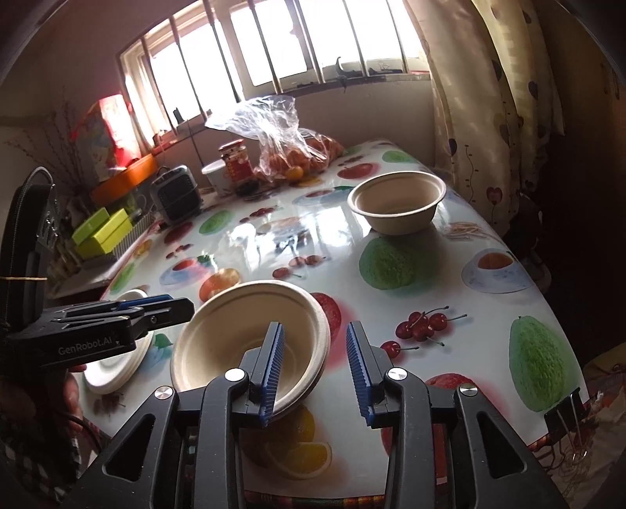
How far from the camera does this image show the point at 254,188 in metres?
0.565

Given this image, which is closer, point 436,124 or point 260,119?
point 260,119

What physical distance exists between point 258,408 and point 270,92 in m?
0.889

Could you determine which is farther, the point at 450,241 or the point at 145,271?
the point at 145,271

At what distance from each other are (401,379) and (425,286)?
17.9cm

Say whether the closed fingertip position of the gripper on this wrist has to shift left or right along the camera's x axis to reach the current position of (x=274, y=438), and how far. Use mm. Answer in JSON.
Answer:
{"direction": "left", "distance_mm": 31}

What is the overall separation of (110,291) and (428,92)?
3.462 ft

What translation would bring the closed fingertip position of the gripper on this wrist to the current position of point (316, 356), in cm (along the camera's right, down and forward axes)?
(0.1, 2.2, 1.9)

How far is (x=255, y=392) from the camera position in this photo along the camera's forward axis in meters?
0.073

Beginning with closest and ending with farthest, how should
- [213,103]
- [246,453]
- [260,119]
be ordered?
[246,453], [260,119], [213,103]

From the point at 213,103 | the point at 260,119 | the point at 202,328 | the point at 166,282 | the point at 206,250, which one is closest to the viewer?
the point at 202,328

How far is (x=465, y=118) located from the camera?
387 mm

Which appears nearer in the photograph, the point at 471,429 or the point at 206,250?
the point at 471,429

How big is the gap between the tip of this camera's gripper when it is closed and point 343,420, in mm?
87

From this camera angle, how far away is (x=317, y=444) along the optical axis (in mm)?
143

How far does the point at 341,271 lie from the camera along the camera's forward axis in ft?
0.916

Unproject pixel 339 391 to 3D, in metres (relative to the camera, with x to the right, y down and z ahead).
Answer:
(0.021, 0.101, 0.174)

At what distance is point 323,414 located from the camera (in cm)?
16.1

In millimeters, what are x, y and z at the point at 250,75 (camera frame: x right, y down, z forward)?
(-216, -665, 631)

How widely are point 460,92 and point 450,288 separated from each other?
476mm

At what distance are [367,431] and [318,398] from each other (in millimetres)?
48

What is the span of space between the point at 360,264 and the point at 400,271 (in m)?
0.048

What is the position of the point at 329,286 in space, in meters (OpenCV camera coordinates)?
(0.018, 0.023, 0.266)

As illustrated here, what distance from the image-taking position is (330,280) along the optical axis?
27.2cm

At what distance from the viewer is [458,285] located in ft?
0.695

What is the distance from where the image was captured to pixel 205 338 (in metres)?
0.202

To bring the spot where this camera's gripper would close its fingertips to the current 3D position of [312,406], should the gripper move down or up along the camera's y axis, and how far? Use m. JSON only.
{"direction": "down", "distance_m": 0.075}
